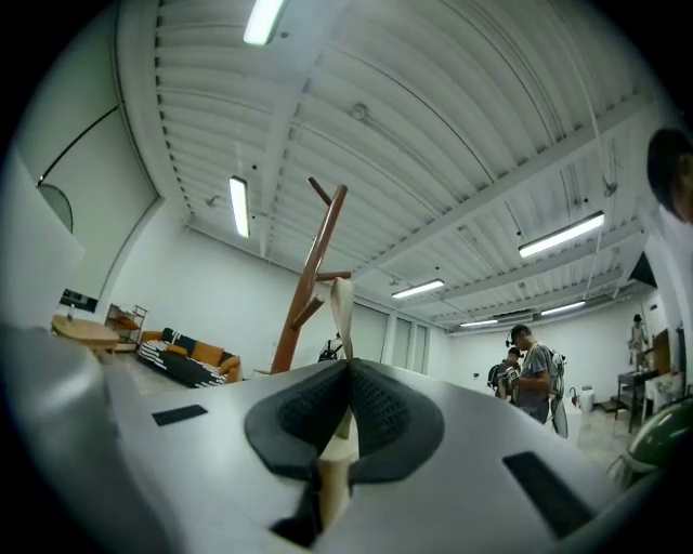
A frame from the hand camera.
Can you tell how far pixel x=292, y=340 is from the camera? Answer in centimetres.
28.3 centimetres
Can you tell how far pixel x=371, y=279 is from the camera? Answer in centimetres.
429.8 centimetres
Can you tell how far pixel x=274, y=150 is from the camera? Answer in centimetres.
148.0 centimetres
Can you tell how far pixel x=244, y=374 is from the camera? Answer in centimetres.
318.0 centimetres
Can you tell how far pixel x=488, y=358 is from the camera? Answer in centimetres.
463.9 centimetres
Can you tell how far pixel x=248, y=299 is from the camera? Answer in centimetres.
370.0 centimetres
